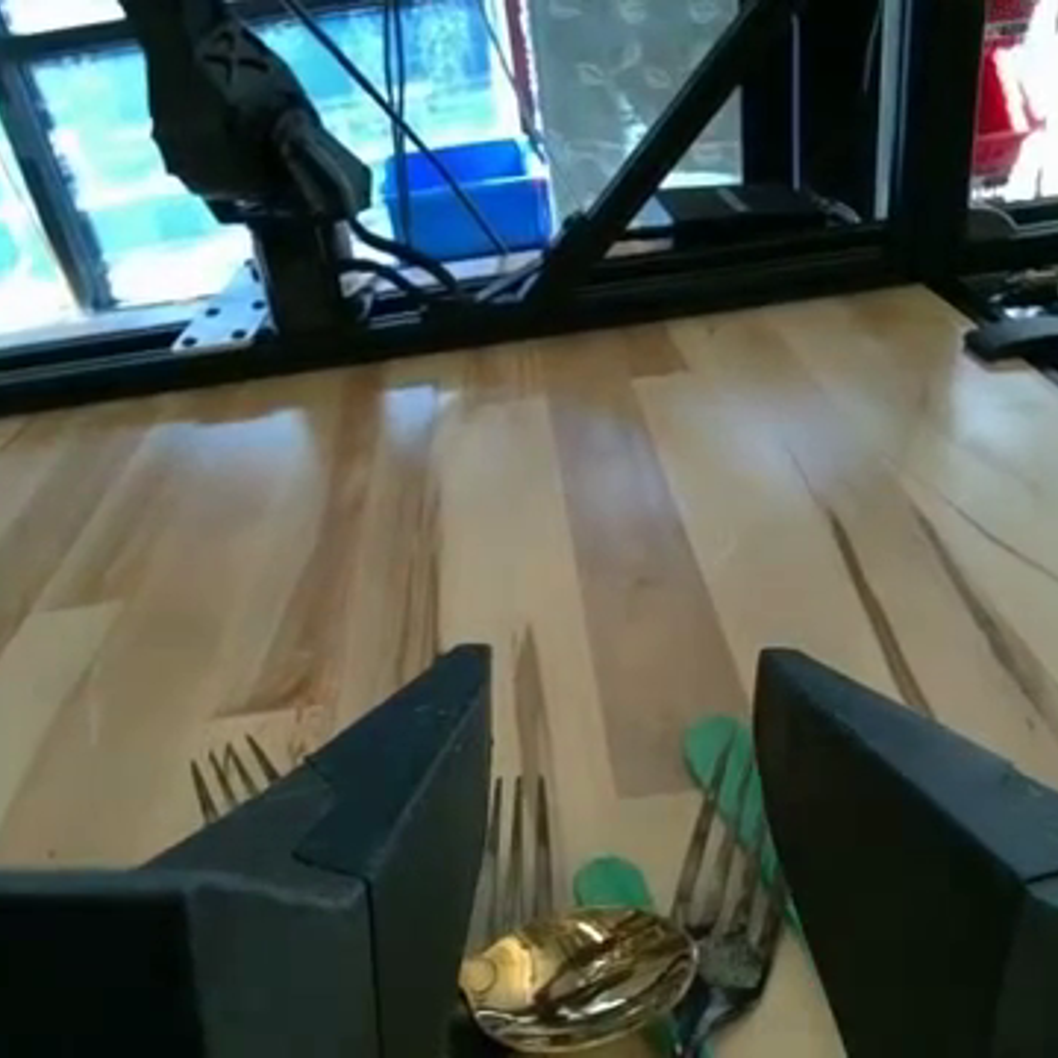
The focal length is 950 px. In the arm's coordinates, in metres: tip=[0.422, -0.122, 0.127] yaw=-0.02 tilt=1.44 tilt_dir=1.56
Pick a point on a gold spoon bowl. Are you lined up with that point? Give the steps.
Gold spoon bowl: at (580, 971)
Where the gripper would land if lowered vertically: below the picture
Offset right in the picture ≈ -0.014 m
Offset up in the picture ≈ 0.046 m
Picture right, in the arm's axes = (cos(yaw), sin(yaw)) = (cos(-0.02), sin(-0.02)) = (1.000, -0.020)
Picture up, in the arm's axes = (-sin(yaw), cos(yaw)) = (0.020, 1.000)
Move = offset right · picture right + offset up · picture up = -0.014 · (1.000, -0.020) + 0.046 · (0.020, 1.000) = (-0.013, 0.046) m
Target = tip + move = (0.422, -0.122) + (-0.013, 0.046) = (0.409, -0.076) m
Distance to move = √((-0.013)² + 0.046²) = 0.048 m
Lined up (within 0.02 m)? 0.048 ≥ 0.02, so no
